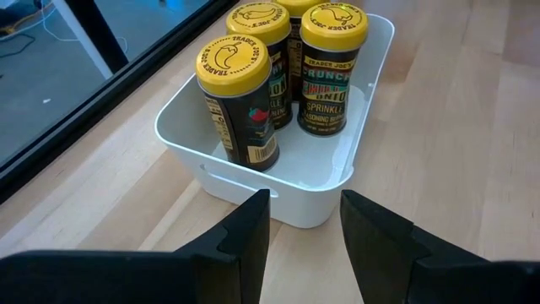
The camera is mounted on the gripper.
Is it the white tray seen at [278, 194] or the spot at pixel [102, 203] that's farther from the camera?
the spot at pixel [102, 203]
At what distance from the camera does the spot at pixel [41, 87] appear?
approximately 177.1 cm
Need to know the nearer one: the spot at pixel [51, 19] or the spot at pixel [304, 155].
the spot at pixel [304, 155]
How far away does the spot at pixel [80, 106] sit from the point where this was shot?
approximately 30.1 cm
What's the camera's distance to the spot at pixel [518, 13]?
approximately 37.9 cm
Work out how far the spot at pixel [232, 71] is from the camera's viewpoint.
approximately 16.6 cm
